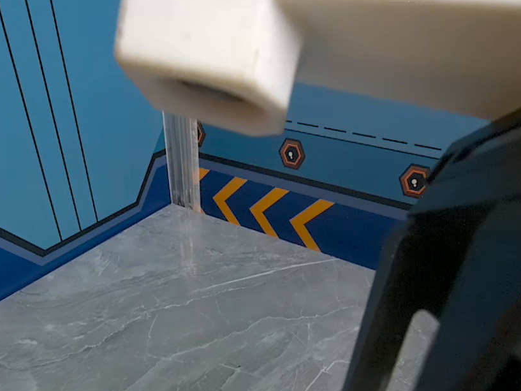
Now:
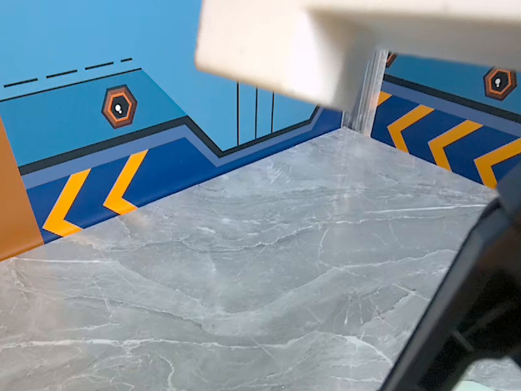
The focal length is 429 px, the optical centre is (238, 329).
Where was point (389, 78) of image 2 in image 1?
[204, 155]
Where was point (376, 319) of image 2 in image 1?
out of view
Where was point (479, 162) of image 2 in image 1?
[294, 222]
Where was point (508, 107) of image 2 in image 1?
[304, 174]
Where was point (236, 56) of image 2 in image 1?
moved
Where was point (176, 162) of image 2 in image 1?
out of view
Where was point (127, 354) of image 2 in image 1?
out of view
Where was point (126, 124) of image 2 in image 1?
out of view
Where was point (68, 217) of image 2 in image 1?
out of view
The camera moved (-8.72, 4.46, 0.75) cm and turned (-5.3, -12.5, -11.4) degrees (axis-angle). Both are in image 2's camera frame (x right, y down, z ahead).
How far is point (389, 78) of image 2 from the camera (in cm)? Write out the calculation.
Same point in image 1: (204, 155)
Lens distortion: small, but non-square pixels can throw off triangulation
Depth by eye ~ 73.6 cm
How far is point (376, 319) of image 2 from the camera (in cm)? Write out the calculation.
Same point in image 1: out of view, so can't triangulate
Depth by eye ~ 43.2 cm
